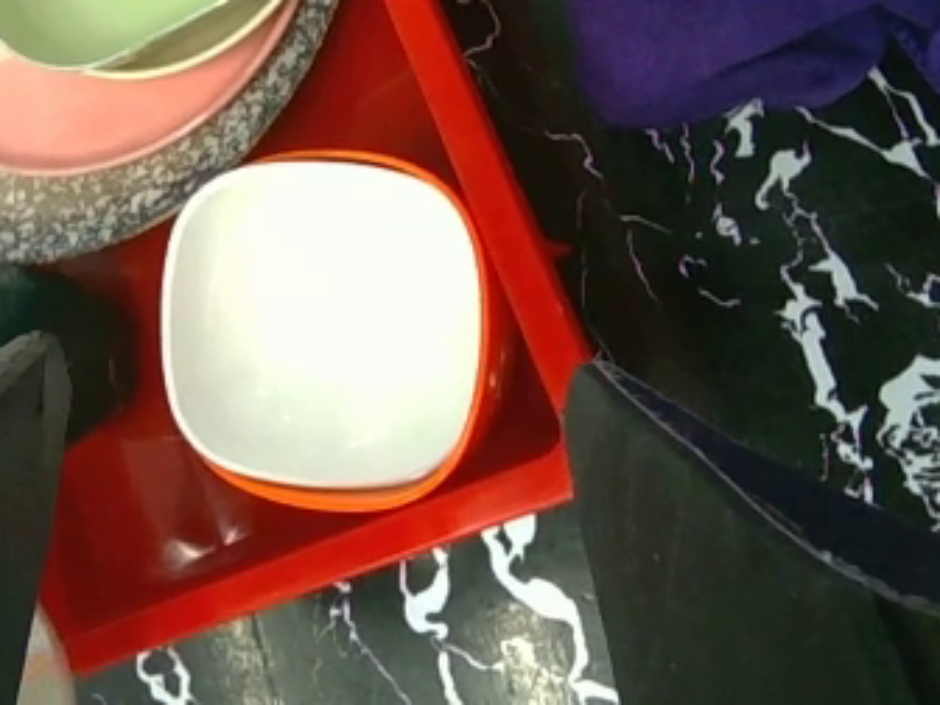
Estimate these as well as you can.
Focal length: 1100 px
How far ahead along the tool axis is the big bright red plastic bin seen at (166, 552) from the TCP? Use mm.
114
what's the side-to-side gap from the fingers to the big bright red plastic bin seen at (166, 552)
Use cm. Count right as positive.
-6.0
